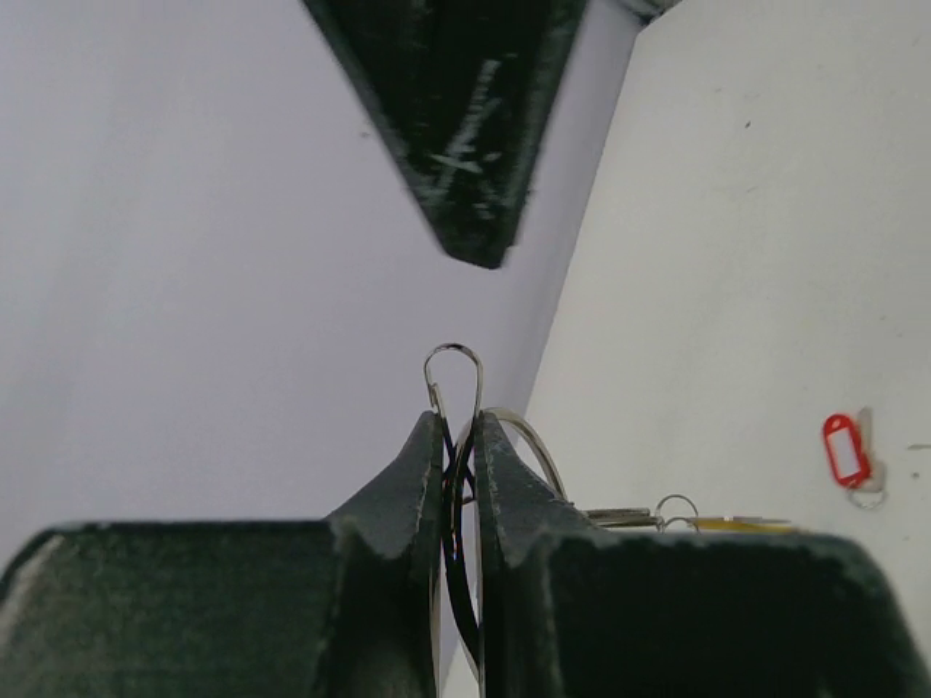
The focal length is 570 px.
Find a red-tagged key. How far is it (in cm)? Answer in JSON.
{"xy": [848, 458], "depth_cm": 35.1}
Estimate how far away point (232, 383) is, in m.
0.65
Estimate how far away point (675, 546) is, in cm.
3.4
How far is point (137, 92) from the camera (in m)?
0.60
